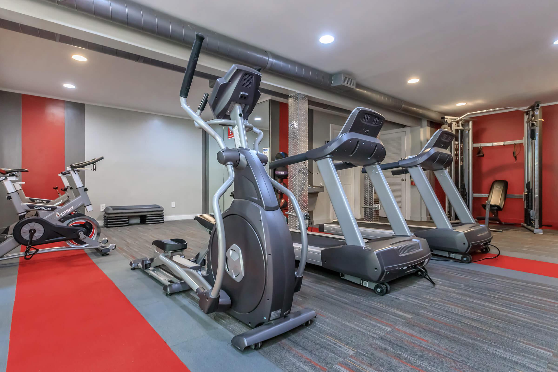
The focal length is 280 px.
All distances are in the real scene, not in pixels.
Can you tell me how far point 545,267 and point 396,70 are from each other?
10.2ft

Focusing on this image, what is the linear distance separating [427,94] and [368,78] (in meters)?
1.58

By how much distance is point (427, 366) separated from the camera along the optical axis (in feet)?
4.19

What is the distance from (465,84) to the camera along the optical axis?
4.83 m

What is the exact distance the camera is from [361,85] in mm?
4930

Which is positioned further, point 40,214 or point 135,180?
point 135,180

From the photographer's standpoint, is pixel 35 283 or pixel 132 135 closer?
pixel 35 283

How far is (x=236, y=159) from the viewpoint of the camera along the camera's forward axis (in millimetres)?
1602

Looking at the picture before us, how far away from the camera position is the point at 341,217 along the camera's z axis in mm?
2367

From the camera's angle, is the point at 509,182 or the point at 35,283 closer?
the point at 35,283

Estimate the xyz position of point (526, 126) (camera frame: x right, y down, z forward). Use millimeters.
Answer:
(4867, -1162, 5461)

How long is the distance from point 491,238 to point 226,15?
4.18m

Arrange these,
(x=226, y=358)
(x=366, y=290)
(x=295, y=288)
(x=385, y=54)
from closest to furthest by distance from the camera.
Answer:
(x=226, y=358)
(x=295, y=288)
(x=366, y=290)
(x=385, y=54)

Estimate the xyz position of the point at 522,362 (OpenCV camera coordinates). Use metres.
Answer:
(1.15, 0.83, 1.31)

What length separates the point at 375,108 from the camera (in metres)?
5.81

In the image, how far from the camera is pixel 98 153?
18.8ft

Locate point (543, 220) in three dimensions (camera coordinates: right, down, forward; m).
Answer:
(5.65, 0.74, 5.93)

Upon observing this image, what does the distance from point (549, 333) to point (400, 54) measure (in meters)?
3.42

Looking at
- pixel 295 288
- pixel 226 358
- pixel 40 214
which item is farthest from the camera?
pixel 40 214

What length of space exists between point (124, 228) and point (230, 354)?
488cm

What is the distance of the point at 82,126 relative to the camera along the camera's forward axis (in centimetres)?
558

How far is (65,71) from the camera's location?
13.6 ft

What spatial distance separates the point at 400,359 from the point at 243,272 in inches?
35.2
